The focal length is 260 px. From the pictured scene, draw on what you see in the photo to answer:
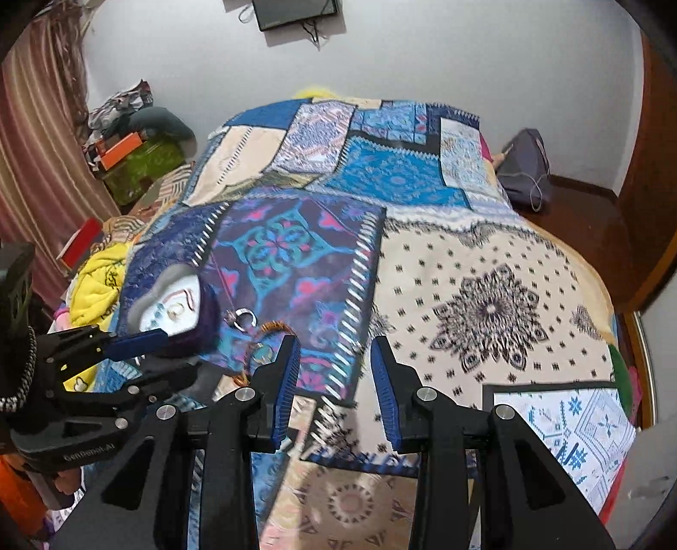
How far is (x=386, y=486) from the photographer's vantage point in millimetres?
124

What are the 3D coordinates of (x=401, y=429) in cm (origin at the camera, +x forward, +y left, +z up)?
(6.6, -1.9, -4.5)

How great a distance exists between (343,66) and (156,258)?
130.4cm

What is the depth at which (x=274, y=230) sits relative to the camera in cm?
28.9

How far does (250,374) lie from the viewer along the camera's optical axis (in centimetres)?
20.7

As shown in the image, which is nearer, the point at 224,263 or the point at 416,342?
the point at 416,342

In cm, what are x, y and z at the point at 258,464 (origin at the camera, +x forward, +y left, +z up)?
(15.2, 5.8, -13.9)

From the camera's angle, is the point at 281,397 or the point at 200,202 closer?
the point at 281,397

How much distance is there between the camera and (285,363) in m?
0.10

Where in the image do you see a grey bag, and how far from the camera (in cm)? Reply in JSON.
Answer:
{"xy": [525, 167], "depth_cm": 99.4}

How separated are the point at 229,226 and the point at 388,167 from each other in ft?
1.23

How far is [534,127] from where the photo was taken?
1016 millimetres

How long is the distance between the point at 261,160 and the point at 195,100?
1.26m

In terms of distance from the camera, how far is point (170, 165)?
1405mm

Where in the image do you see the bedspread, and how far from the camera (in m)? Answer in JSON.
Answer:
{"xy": [490, 305], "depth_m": 0.182}

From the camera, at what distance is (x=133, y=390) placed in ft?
0.34

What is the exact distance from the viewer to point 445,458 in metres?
0.05

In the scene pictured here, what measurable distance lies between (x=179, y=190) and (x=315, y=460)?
111.3 cm

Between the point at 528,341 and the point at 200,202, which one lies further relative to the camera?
the point at 200,202
